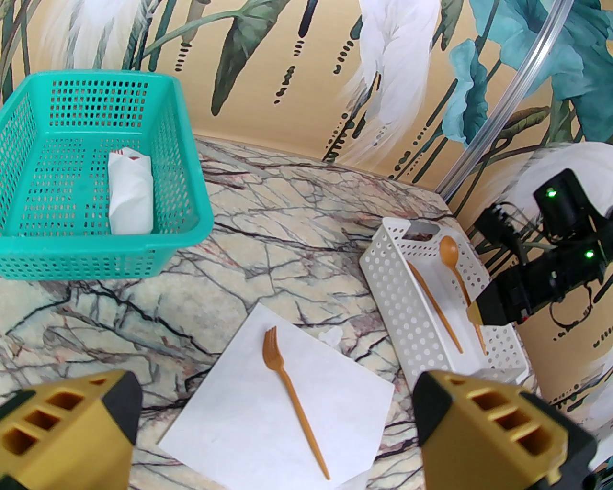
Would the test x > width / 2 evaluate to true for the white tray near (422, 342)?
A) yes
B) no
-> A)
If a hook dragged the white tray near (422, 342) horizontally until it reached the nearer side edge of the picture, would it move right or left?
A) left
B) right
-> B)
